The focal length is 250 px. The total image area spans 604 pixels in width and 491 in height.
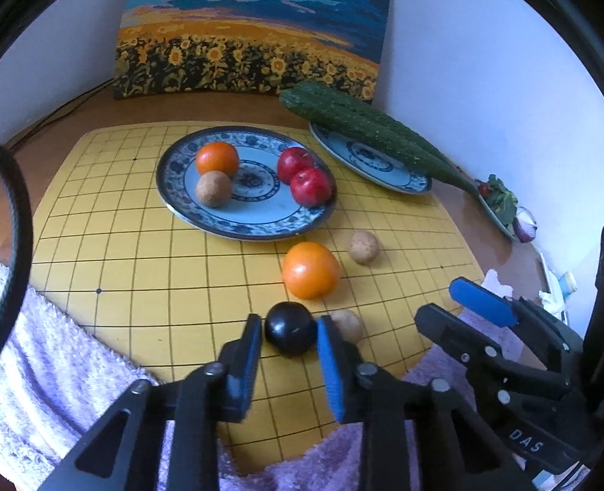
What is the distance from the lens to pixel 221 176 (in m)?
0.156

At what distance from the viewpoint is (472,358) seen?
87mm

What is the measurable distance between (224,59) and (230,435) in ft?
1.490

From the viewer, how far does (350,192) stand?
0.781 ft

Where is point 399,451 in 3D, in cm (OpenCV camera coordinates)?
(2.5, 5.0, 4.1)

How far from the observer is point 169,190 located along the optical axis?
155mm

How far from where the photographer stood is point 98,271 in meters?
0.114

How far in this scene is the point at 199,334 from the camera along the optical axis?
0.384ft

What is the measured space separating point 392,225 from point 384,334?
114 mm

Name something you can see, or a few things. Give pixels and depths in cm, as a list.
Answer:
- dark round fruit (290, 335): 10.8 cm
- blue-patterned plate (257, 216): 17.5 cm
- small brown fruit (349, 326): 12.6 cm
- yellow grid board (145, 266): 12.9 cm

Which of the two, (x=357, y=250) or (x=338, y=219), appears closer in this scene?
(x=357, y=250)

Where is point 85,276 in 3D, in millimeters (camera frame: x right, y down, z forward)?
(-135, 17, 108)

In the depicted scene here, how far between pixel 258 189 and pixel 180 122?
15.2 cm

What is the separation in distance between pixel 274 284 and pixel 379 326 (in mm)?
77

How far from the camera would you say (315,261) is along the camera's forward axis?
13.4 centimetres

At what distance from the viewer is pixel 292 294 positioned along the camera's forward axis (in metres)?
0.139

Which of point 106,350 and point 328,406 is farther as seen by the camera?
point 328,406

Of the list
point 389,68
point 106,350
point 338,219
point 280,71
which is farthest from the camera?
point 389,68
